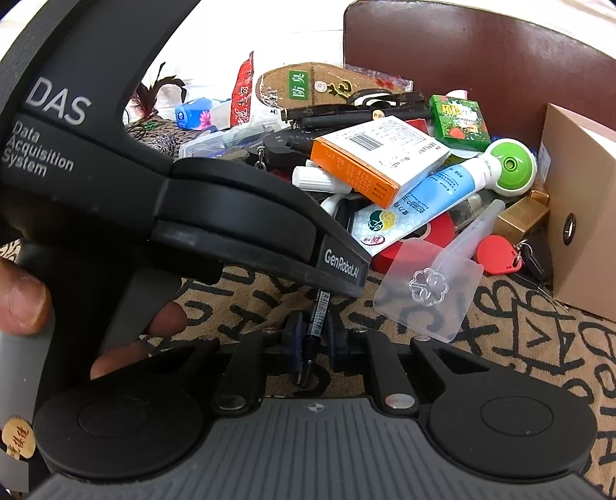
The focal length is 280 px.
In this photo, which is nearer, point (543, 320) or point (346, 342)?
point (346, 342)

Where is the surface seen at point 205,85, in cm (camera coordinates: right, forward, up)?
(-27.0, 58.2, 39.8)

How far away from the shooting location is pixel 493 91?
30.6 centimetres

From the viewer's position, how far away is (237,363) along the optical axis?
0.07 meters

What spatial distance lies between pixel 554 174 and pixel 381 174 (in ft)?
0.73

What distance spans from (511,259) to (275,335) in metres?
0.18

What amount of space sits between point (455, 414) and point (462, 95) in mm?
360

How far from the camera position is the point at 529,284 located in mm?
179

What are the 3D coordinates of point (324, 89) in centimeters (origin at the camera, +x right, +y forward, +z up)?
(1.0, 30.7, 19.1)

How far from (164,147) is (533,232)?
491 mm

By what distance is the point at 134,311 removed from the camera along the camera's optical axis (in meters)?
0.08

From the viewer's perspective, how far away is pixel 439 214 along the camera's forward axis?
19.8 cm

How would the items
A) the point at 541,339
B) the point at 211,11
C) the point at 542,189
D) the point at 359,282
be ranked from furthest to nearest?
the point at 211,11 > the point at 542,189 > the point at 541,339 > the point at 359,282

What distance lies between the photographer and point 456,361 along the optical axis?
0.247 feet

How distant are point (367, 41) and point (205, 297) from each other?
433 mm

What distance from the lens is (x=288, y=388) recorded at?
0.13 meters

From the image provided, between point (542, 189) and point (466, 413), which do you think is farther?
point (542, 189)

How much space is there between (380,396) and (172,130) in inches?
27.81

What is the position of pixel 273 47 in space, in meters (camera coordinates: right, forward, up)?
(-0.083, 0.455, 0.391)

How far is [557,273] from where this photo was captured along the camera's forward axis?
0.17m

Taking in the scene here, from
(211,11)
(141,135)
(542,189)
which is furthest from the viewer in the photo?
(141,135)

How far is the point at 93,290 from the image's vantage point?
0.06 m

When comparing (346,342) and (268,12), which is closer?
(346,342)
